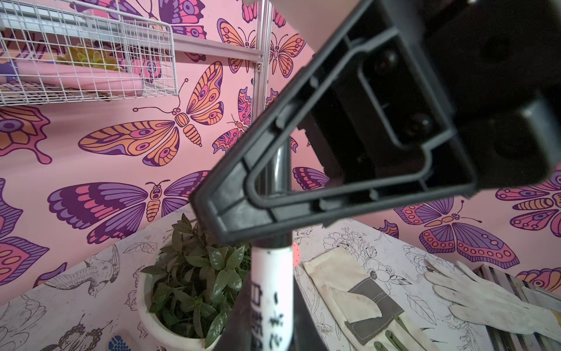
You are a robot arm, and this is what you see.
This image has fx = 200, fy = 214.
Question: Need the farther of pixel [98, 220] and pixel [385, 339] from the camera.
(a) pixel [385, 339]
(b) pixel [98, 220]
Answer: b

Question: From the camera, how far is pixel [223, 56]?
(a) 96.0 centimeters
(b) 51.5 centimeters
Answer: b

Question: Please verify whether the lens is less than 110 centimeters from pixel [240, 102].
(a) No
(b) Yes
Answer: b

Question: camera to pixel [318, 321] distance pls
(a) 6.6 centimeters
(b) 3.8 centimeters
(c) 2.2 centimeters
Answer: a

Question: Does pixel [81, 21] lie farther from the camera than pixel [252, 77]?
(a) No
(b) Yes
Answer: a

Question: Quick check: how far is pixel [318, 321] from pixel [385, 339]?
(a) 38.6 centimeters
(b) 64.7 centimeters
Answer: a

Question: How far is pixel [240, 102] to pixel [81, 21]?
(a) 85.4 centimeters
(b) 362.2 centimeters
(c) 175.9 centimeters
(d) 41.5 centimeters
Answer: d

